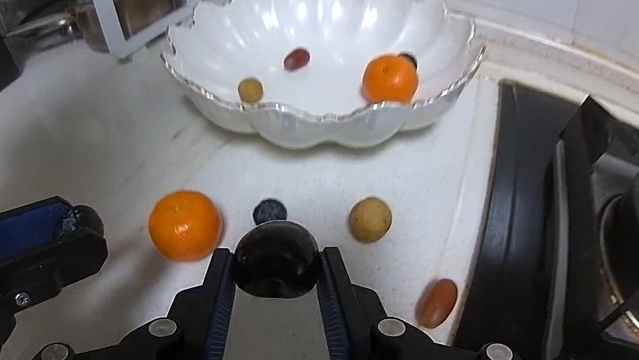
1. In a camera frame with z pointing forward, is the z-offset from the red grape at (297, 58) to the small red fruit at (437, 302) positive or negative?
negative
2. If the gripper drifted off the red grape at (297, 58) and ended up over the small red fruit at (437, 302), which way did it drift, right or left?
right
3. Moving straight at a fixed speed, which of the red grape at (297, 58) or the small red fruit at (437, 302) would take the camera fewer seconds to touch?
the small red fruit
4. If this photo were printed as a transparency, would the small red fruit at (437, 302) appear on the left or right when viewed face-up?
right
